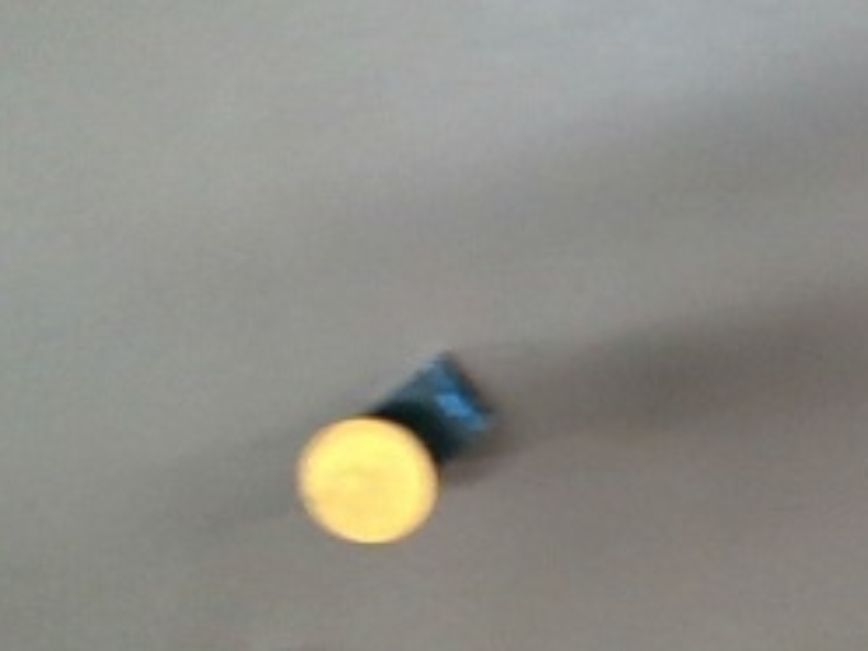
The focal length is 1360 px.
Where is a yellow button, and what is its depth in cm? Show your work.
Pixel: (365, 470)
Opposite edges: (299, 479), (435, 479)
Size in pixels = 435 - 299 = 136 px
Real size ≈ 4.2 cm
Depth = focal length · real size / size in pixels = 1360 · 4.2 / 136 = 42.0 cm
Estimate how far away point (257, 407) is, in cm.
48.6
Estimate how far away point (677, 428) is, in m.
0.478
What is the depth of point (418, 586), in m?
0.493
